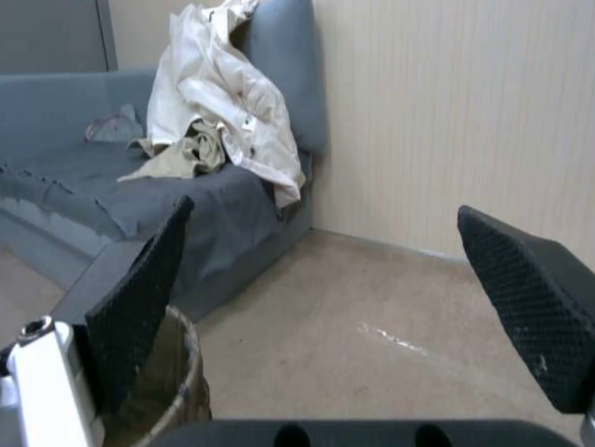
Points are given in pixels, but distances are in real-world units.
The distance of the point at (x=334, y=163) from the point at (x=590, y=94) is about 73.8 centimetres.
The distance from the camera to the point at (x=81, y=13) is 168.3 centimetres.
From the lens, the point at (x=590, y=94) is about 76.3 centimetres away.
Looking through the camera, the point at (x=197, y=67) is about 105.9 centimetres away.
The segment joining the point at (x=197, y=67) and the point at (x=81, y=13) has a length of 112.4 centimetres.
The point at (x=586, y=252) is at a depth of 83.6 centimetres.
